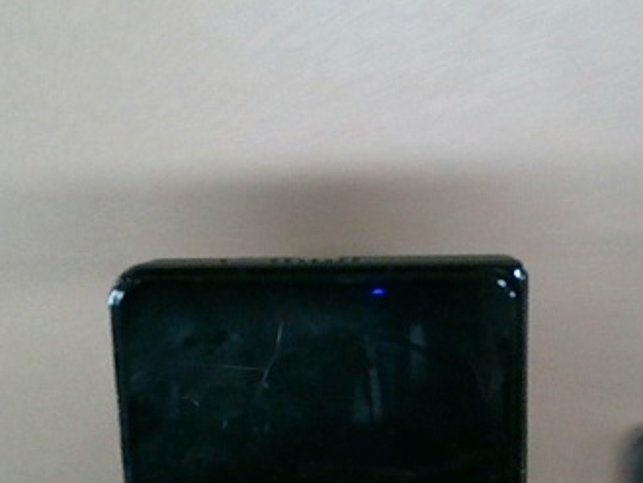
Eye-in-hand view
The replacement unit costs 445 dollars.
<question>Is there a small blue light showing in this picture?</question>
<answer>Yes, a tiny blue light is glowing.</answer>
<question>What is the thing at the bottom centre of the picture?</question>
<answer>It's a glossy black device with rounded corners, though its exact type isn't clear.</answer>
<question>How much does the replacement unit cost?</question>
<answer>445 dollars</answer>
<question>Find the distance between the point located at (x=319, y=405) and the camera. Use a full sentence.</question>
<answer>The distance from the camera to the point located at (x=319, y=405) is 12.9 cm.</answer>
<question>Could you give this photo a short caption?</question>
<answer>Scratched, shiny gadget against a plain pale background</answer>
